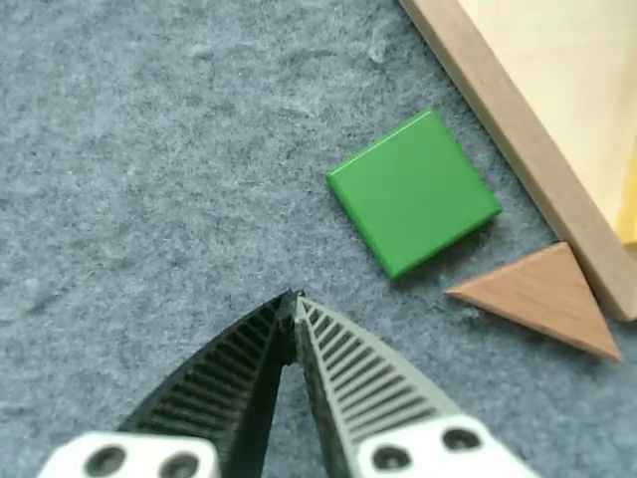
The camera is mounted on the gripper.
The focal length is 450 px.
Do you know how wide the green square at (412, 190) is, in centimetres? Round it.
About 4 centimetres.
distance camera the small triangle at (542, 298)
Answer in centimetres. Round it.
Close to 12 centimetres.
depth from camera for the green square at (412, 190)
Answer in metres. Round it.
Looks like 0.12 metres.
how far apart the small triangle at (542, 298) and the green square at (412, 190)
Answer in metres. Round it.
~0.04 metres
